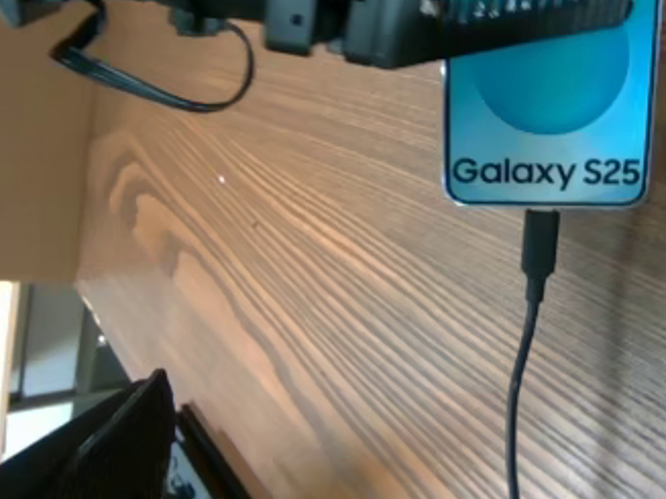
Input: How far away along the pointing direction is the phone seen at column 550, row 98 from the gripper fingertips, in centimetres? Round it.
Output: 13 centimetres
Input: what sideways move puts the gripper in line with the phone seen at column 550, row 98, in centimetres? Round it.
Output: 4 centimetres to the right
